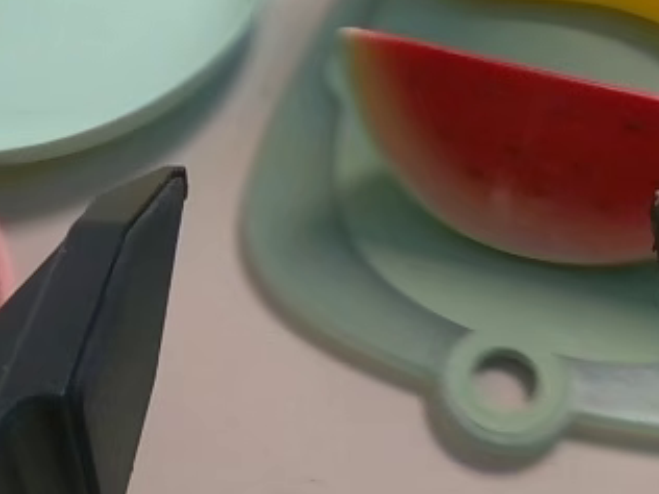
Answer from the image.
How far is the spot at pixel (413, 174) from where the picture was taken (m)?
about 0.253 m
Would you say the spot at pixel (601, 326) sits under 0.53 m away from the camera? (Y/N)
Y
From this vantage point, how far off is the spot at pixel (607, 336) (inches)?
about 9.7 in
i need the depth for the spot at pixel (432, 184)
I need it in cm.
about 25.3 cm
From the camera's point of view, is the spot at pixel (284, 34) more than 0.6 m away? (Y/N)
N
